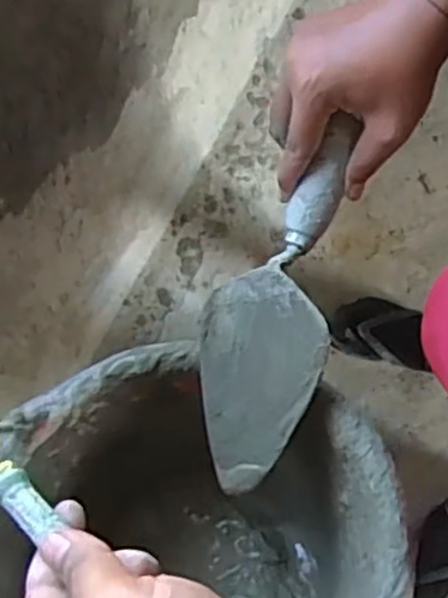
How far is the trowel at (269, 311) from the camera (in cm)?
51.1
